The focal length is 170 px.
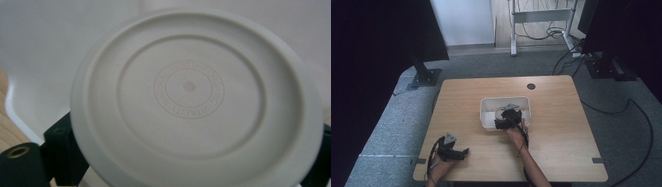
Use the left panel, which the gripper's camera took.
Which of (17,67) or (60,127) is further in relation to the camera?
(17,67)

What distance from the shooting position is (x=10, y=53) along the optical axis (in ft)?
0.318

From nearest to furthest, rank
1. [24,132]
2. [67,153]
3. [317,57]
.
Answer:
[67,153] → [24,132] → [317,57]

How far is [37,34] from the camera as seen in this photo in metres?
0.105

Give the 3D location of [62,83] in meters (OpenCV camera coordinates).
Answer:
(-0.081, -0.008, 0.134)

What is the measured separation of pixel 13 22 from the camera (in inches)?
3.63

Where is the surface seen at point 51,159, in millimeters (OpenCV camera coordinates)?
(-46, 26, 68)

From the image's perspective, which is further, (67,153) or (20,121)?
(20,121)

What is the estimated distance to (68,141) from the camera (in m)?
0.065

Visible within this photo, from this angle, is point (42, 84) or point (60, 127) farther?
point (42, 84)

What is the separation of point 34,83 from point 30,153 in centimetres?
7.3

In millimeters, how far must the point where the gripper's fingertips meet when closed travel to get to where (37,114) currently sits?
98

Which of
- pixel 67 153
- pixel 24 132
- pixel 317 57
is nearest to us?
pixel 67 153

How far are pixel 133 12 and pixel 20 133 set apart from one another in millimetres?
146

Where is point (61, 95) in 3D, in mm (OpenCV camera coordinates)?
(-85, 1, 138)

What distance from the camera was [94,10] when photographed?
128 mm

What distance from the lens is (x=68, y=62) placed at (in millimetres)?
131

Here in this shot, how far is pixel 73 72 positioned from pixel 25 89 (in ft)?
0.121

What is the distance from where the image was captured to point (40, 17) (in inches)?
4.02

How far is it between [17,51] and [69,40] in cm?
3.3

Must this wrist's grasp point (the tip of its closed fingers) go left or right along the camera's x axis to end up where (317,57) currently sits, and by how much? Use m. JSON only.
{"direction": "right", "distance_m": 0.091}

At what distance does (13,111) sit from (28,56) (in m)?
0.035

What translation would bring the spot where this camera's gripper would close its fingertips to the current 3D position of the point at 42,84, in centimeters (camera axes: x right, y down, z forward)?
(-9.6, -1.5, 0.7)

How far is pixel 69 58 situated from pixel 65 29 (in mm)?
22

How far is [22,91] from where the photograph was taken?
0.106 meters

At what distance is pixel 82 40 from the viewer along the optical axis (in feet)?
0.436
